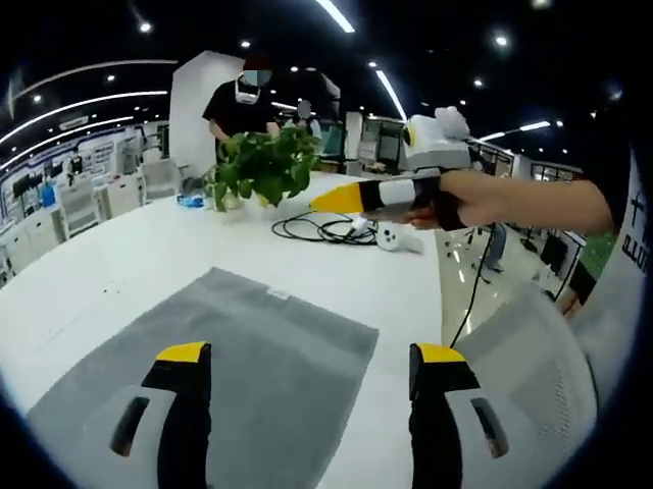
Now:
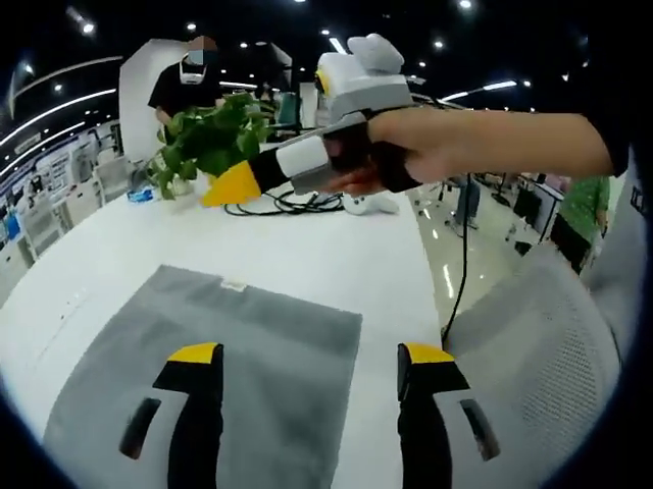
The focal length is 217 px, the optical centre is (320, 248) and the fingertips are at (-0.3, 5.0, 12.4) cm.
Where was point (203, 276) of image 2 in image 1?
[252, 282]
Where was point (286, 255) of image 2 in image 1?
[324, 276]
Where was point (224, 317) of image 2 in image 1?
[268, 316]
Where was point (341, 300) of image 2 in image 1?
[364, 316]
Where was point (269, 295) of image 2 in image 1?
[308, 305]
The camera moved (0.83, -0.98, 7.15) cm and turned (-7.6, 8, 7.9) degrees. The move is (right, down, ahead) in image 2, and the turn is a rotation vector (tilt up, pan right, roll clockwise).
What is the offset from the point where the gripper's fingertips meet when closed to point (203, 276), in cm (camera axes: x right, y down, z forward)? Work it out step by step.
In image 1: (252, 282)
Lens distortion: too large to triangulate
Depth ≈ 29.9 cm
Right of the camera ≈ -18.0 cm
Down from the camera ≈ 4.4 cm
From the fingertips = (right, down, depth) - fingertips = (-18.0, 4.4, 29.9) - (-0.3, 5.0, 12.4) = (-17.7, -0.6, 17.5) cm
Would closing now pinch that exact spot? no
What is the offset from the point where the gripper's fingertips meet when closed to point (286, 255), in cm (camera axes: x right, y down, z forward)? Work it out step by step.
In image 1: (324, 276)
Lens distortion: small
Without the rotation = (324, 276) rotated by (7.6, -8, -7.9) degrees = (296, 248)
Parallax in x = 296 - 286 = 10 px
Pixels from centre = 296 - 320 = -24 px
Depth = (focal length * move right - pixels from centre * move ahead) / parallax = (217 * 0.83 - (-24) * 7.15) / 10 = (180.11 - (-171.6)) / 10 = 351.71 / 10 = 35.2 cm
Right of the camera = (x - centre x) * depth / focal length = (286 - 320) * 35.2 / 217 = -5.5 cm
Down from the camera = (y - centre y) * depth / focal length = (255 - 248) * 35.2 / 217 = 1.1 cm
From the fingertips = (right, down, depth) - fingertips = (-5.5, 1.1, 35.2) - (-0.3, 5.0, 12.4) = (-5.2, -3.9, 22.8) cm
Would closing now pinch that exact spot? no
